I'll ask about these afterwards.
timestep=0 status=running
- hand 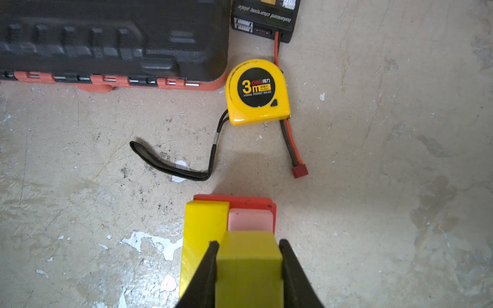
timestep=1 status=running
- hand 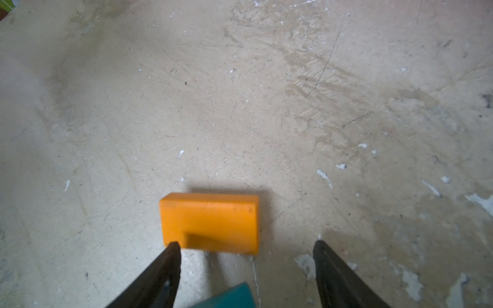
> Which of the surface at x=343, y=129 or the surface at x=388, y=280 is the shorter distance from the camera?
surface at x=388, y=280
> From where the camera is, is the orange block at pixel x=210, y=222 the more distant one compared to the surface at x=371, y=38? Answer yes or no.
No.
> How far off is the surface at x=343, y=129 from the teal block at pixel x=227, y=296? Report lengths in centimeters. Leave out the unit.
12.0
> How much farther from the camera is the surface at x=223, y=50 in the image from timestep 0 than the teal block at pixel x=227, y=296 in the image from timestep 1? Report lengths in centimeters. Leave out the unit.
5.1
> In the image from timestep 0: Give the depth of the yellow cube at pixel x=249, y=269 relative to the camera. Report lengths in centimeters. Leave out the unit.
7.8
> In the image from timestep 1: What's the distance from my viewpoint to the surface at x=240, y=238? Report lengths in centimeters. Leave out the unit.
9.6
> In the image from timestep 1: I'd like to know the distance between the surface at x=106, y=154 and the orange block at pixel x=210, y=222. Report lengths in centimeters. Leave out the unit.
11.6
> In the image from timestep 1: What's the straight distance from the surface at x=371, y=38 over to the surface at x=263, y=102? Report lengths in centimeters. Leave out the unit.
9.7
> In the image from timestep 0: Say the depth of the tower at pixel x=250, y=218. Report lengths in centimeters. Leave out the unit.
11.4
